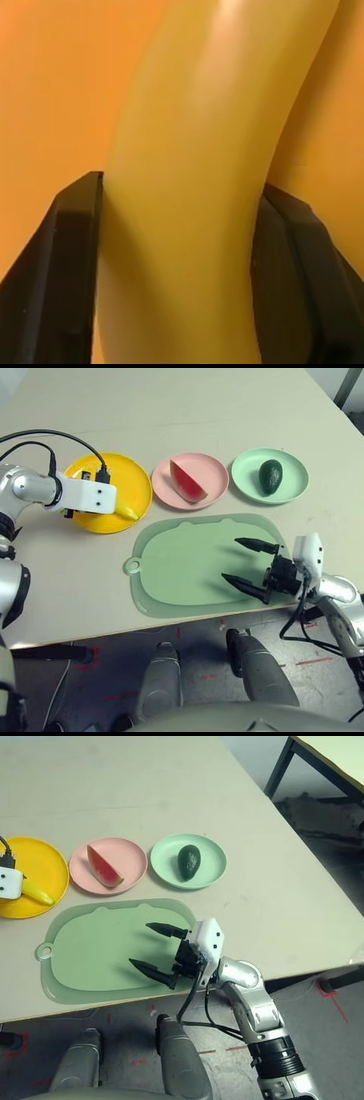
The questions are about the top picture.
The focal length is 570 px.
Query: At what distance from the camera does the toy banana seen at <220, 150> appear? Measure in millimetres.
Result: About 107 millimetres
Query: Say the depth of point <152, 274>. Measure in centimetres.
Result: About 11.4 centimetres
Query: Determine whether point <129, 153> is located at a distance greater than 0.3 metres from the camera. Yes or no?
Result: No
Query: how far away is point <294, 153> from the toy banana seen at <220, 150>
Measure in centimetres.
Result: About 3.5 centimetres
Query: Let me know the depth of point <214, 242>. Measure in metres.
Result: About 0.111 metres
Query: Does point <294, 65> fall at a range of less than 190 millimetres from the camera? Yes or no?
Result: Yes
